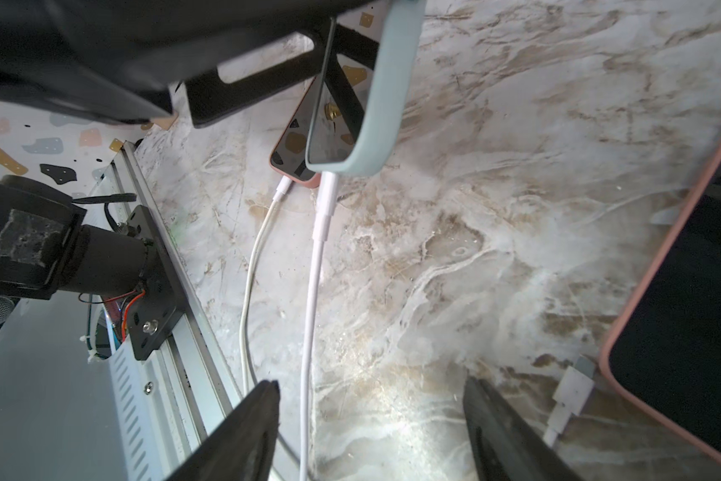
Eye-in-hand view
Quick check: fingertips to the pink-cased phone @ (695, 194), along the approach axis, how far?
A. 6 cm B. 12 cm
A.
need to line the fingers up with the pink-cased phone @ (695, 194), which way, left or right?
A. left B. right
B.
